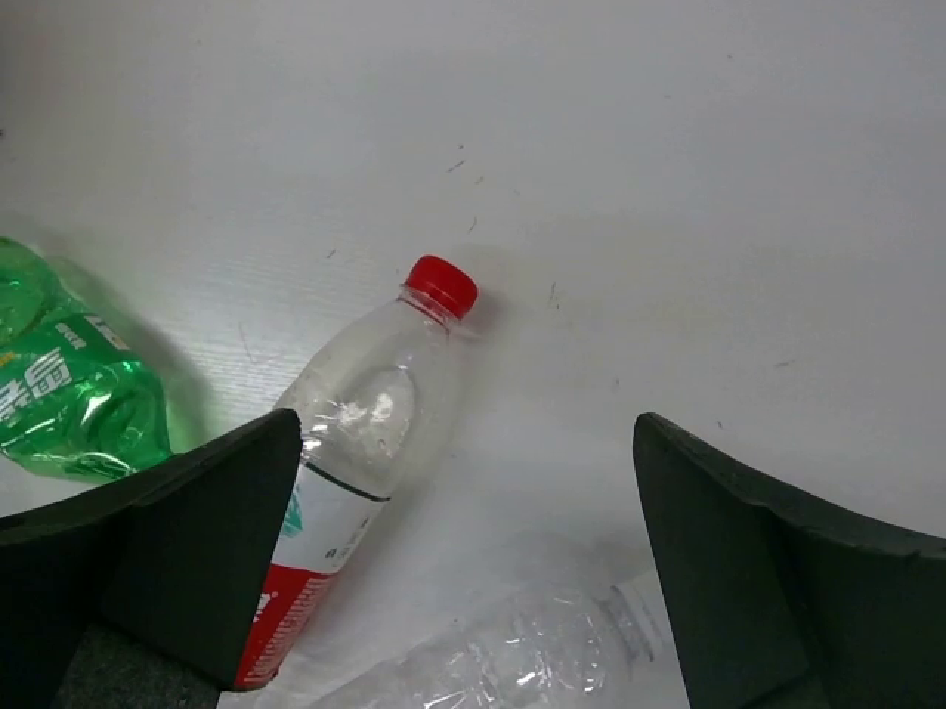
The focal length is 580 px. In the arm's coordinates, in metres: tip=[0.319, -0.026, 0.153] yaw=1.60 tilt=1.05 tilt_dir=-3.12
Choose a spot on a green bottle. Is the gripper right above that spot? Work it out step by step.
Green bottle: at (83, 414)
Going straight down, the gripper lands at: (475, 440)
Offset right in the picture ~ -0.161 m
Offset up in the picture ~ 0.009 m
Picture right, in the arm's axes = (cos(yaw), sin(yaw)) = (cos(1.60), sin(1.60)) = (-0.029, 1.000)
Picture up, in the arm's axes = (-sin(yaw), cos(yaw)) = (-1.000, -0.029)
Move = offset right * picture right + offset up * picture up = -0.161 * (-0.029, 1.000) + 0.009 * (-1.000, -0.029) = (-0.004, -0.161) m
New position = tip + move = (0.319, -0.026) + (-0.004, -0.161) = (0.315, -0.187) m
Distance to move = sqrt((-0.004)**2 + (-0.161)**2) = 0.161 m
Lined up (within 0.02 m)? 0.161 >= 0.02, so no
